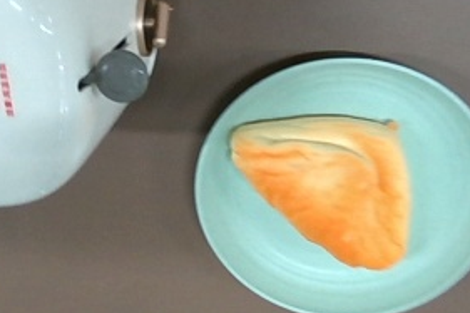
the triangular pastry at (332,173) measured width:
10cm
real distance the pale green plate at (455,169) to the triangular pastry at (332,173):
9cm
